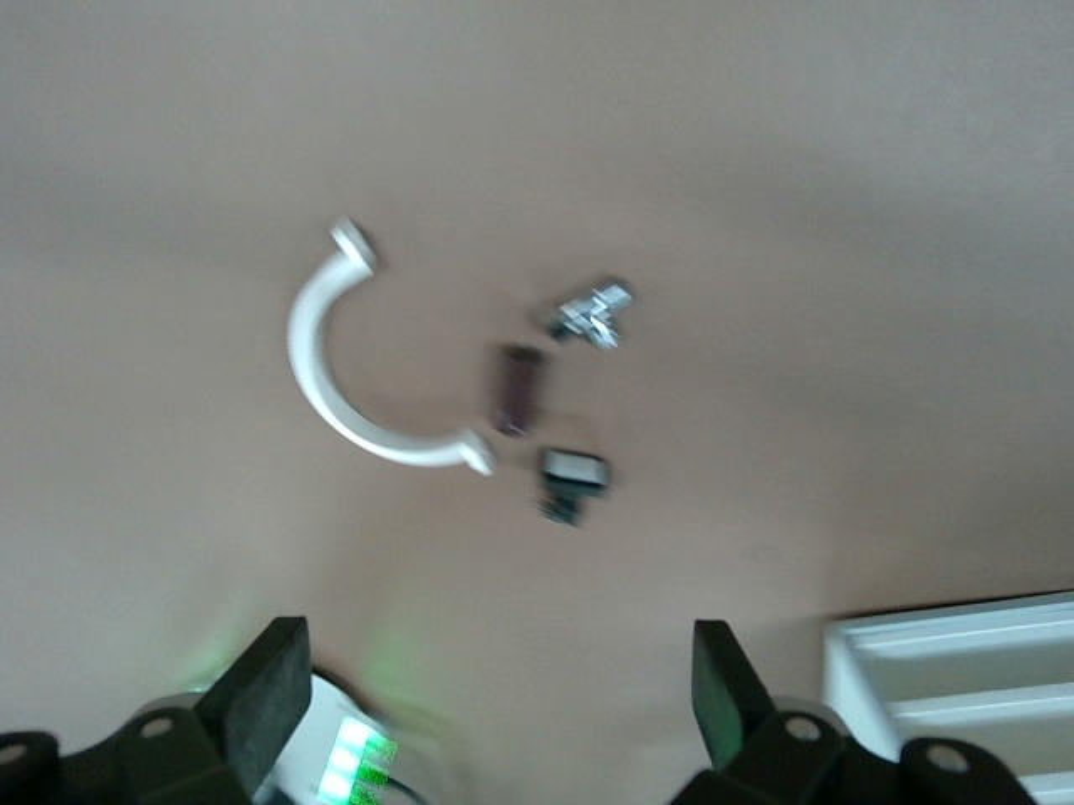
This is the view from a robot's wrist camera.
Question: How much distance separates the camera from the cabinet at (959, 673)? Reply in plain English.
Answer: The distance from the camera to the cabinet at (959, 673) is 0.585 metres.

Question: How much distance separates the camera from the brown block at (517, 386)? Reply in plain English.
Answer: The distance from the camera to the brown block at (517, 386) is 0.464 metres.

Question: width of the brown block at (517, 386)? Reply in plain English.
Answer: The real width of the brown block at (517, 386) is roughly 0.031 metres.

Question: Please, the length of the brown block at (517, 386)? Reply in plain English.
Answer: The physical length of the brown block at (517, 386) comes to roughly 0.067 metres.

